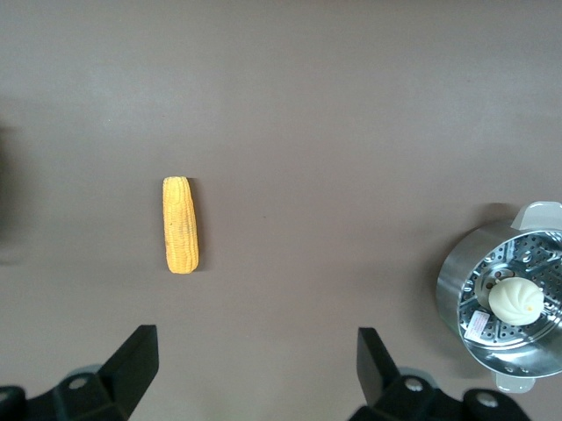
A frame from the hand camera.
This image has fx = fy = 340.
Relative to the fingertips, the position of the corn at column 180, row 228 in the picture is higher.
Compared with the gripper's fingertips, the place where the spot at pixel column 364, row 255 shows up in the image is higher.
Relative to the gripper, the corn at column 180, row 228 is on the left.
